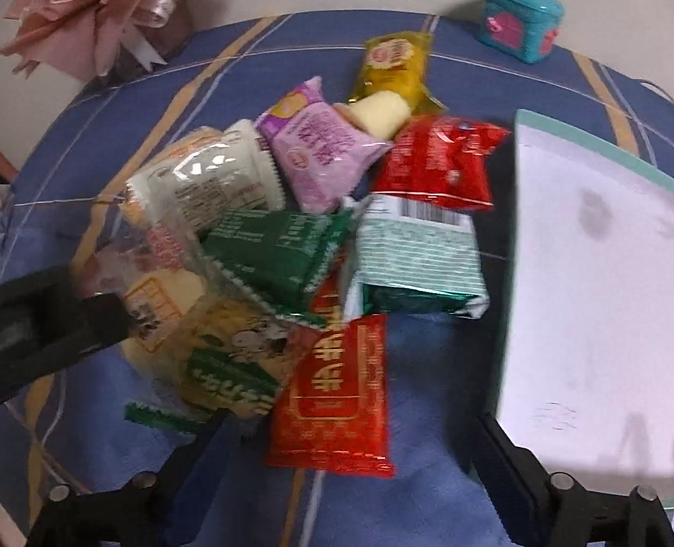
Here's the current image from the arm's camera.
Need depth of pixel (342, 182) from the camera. 18.3 centimeters
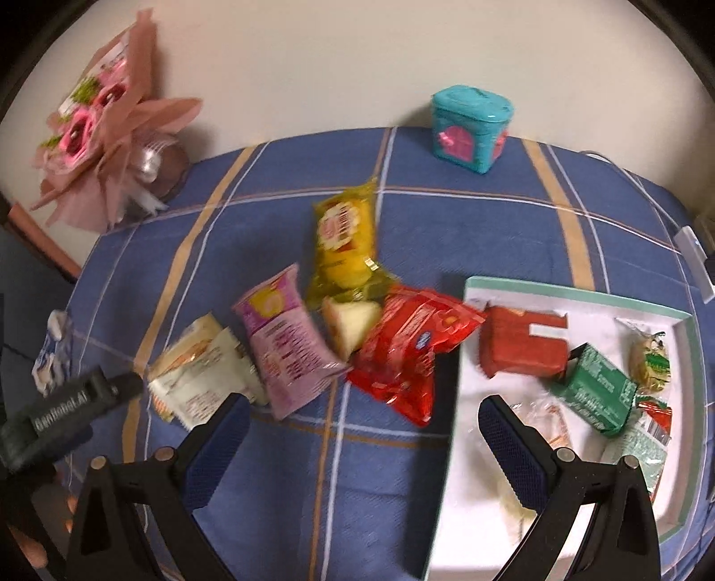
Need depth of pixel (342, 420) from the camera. 18.8 centimeters
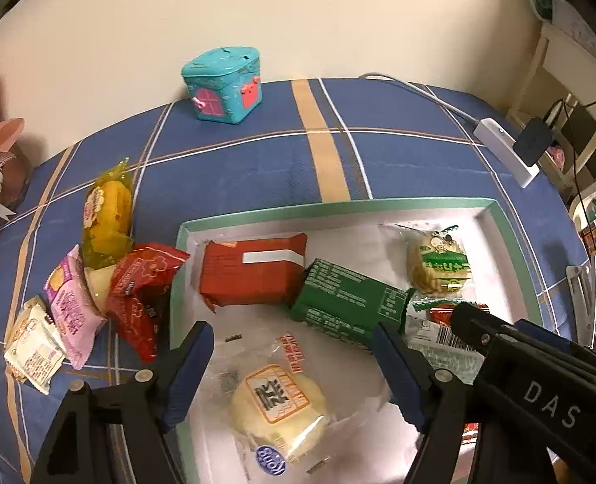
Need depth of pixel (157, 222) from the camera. 21.7 centimeters
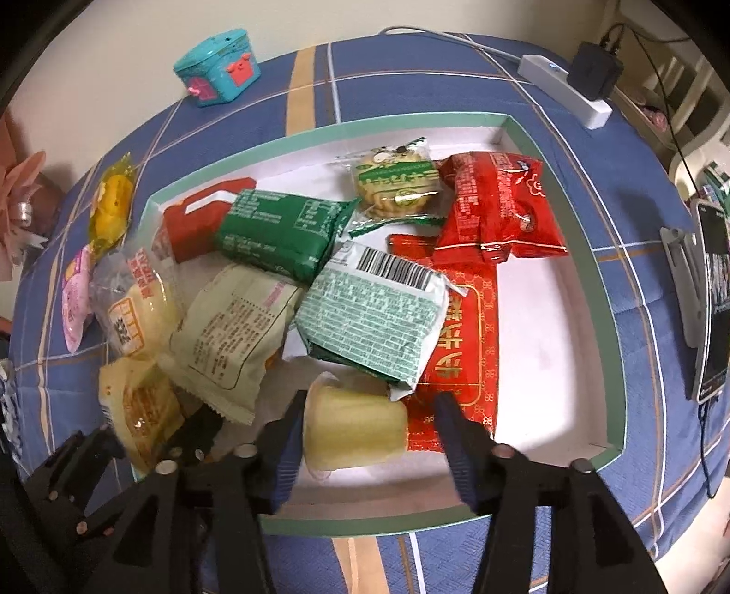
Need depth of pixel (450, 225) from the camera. 13.7 centimeters
